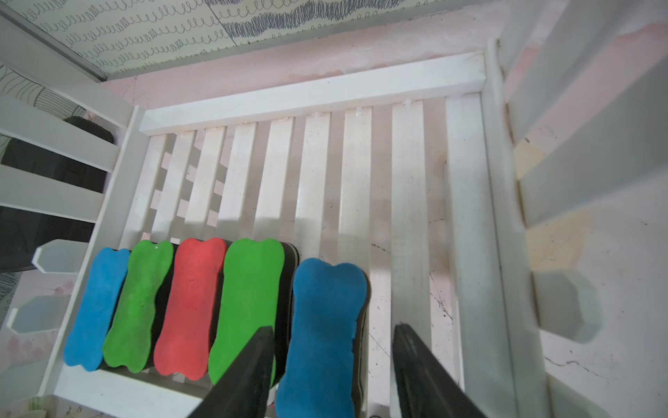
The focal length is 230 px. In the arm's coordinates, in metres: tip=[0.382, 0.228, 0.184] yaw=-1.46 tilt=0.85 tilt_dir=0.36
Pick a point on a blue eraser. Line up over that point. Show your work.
Blue eraser: at (326, 289)
Going straight down, the gripper lands at: (340, 333)
Error right in the image ~ -0.007 m
Error up in the image ~ 0.018 m
Image right, in the arm's axes = (cos(yaw), sin(yaw)) = (cos(-1.46), sin(-1.46)) = (0.111, -0.994)
Image up, in the arm's axes = (-sin(yaw), cos(yaw)) = (0.994, 0.111)
Move = error right * image right + error up * image up = -0.007 * (0.111, -0.994) + 0.018 * (0.994, 0.111) = (0.017, 0.009) m
Goal = tip + move = (0.382, 0.228) + (0.017, 0.009) = (0.399, 0.237) m
Length of the move = sqrt(0.017**2 + 0.009**2) = 0.019 m
Lined up before the move (within 0.02 m)? 0.019 < 0.02, so yes
